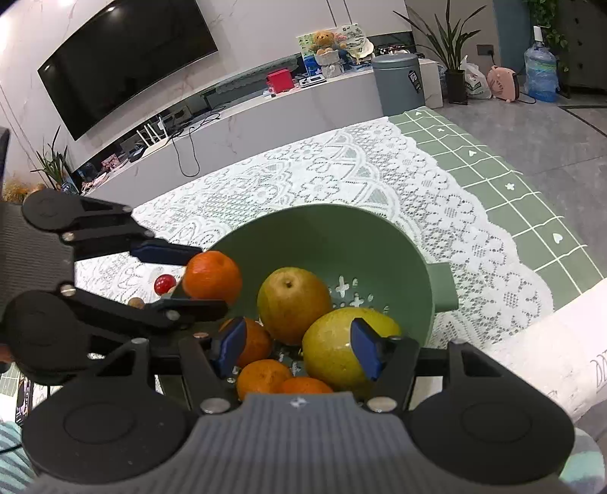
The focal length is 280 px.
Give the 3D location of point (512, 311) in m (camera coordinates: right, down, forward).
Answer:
(0.185, 0.048, 0.192)

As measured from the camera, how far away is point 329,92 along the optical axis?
4.476 feet

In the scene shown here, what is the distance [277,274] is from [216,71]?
1.735 meters

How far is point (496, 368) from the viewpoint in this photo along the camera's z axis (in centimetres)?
6.1

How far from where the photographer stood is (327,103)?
140.7 centimetres

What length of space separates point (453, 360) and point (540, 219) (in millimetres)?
296

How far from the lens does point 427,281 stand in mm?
156

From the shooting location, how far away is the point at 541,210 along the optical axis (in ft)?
0.800

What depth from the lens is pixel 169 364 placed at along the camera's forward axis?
8.4 cm

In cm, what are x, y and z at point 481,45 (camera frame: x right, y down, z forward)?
(132.9, -152.0, 130.5)

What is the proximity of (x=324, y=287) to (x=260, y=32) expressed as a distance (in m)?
1.729

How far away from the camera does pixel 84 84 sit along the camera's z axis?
1.189m

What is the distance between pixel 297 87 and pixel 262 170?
118.9 centimetres

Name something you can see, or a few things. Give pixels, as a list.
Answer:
- lace tablecloth (342, 178)

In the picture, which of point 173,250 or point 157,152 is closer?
point 173,250

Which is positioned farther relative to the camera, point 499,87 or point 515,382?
point 499,87

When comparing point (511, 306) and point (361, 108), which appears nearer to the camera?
point (511, 306)

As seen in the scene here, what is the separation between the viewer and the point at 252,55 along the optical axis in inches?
54.70
